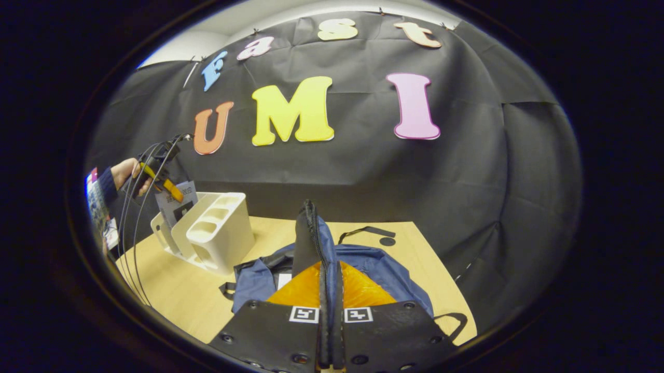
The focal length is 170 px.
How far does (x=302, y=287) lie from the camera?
97 mm

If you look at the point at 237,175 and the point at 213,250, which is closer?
the point at 213,250

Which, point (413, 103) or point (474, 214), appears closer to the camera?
point (413, 103)

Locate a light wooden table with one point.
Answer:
(166, 285)

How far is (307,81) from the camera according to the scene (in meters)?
0.50

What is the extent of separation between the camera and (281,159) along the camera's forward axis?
625 mm

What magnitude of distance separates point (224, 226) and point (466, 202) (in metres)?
0.81

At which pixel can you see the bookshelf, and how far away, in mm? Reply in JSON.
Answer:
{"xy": [217, 228], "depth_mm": 334}

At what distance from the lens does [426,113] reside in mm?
415

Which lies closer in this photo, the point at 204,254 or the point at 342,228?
the point at 204,254

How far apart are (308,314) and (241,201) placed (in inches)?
17.96

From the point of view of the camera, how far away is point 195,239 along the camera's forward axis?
0.30 meters

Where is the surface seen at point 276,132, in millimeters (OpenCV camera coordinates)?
(-205, -314, 601)

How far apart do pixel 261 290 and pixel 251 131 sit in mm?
671

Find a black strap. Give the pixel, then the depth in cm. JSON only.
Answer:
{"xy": [365, 229], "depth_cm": 62.6}

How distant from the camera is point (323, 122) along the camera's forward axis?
54.6 centimetres

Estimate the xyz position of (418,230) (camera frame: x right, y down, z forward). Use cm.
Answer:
(34.8, 12.3, 59.0)

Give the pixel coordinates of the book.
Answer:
[179,204]

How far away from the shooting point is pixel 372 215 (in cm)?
64.9

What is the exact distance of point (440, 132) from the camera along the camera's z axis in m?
0.44

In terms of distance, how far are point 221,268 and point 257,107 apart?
2.287 ft
